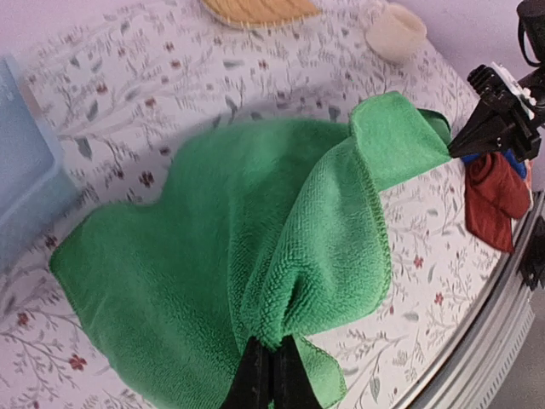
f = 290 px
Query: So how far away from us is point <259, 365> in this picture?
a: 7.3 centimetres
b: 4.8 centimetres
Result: a: 7.3 centimetres
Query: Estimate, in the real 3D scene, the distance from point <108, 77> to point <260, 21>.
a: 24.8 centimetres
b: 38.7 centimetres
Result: a: 24.8 centimetres
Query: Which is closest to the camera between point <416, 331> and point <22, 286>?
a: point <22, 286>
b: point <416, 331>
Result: a: point <22, 286>
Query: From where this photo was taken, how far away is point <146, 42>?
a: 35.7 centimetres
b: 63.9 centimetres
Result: a: 35.7 centimetres
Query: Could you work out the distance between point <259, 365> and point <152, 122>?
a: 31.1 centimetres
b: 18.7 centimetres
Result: a: 31.1 centimetres
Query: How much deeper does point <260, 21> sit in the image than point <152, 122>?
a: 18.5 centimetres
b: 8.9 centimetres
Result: b: 8.9 centimetres
